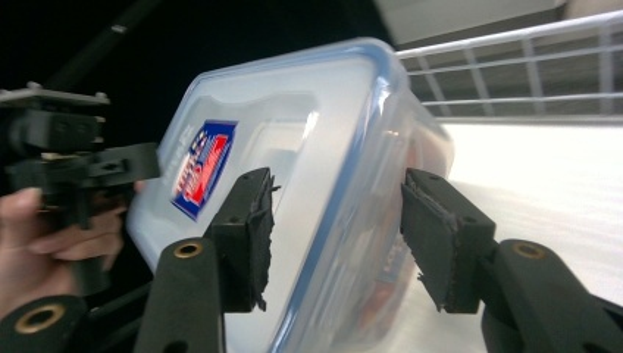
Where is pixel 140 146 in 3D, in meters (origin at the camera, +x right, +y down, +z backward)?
(-0.110, -0.019, -0.206)

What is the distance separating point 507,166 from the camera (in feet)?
1.115

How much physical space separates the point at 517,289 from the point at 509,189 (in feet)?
1.047

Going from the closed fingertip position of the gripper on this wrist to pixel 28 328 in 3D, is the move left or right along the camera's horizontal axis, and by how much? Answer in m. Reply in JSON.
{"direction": "left", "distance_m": 0.057}

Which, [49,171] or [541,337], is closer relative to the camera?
[541,337]

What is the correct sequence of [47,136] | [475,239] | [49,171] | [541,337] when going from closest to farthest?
[541,337], [475,239], [49,171], [47,136]

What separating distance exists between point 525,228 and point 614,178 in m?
0.082

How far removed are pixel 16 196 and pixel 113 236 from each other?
0.077 m

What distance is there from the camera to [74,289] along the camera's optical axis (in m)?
0.266

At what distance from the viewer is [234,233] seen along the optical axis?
0.070 m

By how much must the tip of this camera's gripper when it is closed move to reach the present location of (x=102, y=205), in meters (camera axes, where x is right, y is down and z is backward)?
(-0.182, 0.018, -0.151)

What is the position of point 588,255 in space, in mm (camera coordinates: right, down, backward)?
(233, 66, -266)

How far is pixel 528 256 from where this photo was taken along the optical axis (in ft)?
0.211

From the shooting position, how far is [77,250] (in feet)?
0.827

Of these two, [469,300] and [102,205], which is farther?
[102,205]

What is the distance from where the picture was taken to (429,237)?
0.082m

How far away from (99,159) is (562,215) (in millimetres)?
382

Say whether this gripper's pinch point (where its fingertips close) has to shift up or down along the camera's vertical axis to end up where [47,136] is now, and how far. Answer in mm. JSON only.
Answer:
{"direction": "up", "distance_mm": 37}

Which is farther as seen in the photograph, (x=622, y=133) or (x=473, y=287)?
(x=622, y=133)

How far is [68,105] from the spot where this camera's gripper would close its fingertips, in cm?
27.0

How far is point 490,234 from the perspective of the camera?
0.227 feet

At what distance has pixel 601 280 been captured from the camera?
0.834ft

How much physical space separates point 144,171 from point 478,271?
0.203 meters

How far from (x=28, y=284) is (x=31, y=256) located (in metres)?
0.026

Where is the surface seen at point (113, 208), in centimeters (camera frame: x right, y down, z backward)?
(-17.0, 2.8, -27.4)

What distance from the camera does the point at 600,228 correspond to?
10.61 inches

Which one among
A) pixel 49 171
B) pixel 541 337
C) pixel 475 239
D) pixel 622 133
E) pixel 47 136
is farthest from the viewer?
pixel 622 133
